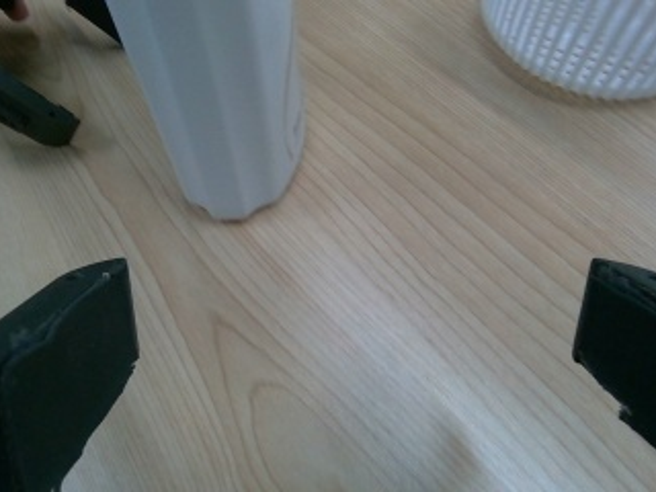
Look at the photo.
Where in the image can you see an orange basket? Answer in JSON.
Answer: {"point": null}
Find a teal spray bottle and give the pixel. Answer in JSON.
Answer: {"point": null}
